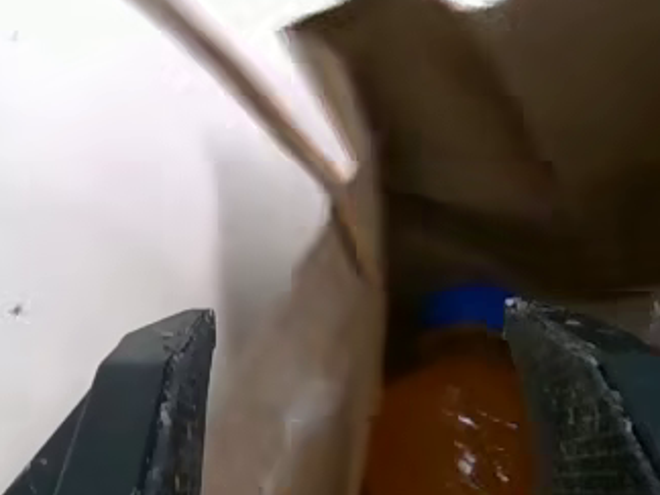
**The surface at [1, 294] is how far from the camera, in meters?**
Its depth is about 0.170 m.

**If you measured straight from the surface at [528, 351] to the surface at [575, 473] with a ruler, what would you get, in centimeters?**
Straight line: 1.7 cm.

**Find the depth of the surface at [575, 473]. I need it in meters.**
Estimated at 0.080 m.

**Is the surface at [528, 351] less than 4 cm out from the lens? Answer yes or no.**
No

